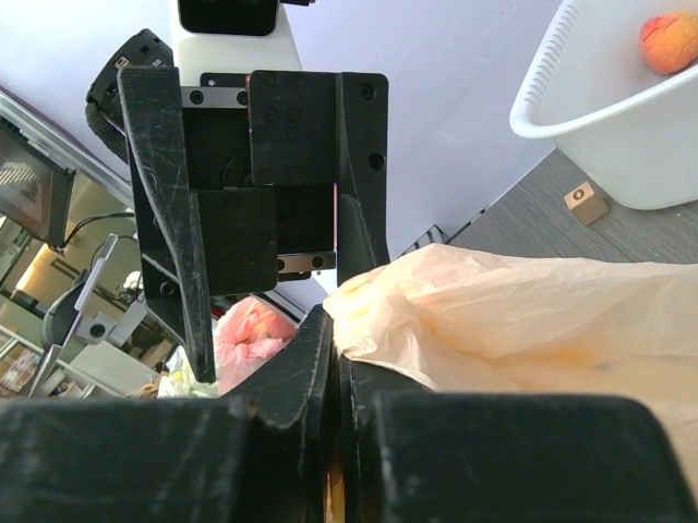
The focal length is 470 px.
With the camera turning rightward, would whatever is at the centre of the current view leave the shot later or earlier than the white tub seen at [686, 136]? Earlier.
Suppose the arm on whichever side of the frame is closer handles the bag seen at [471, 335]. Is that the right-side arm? Yes.
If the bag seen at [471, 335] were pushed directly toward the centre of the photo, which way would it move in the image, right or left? Left.
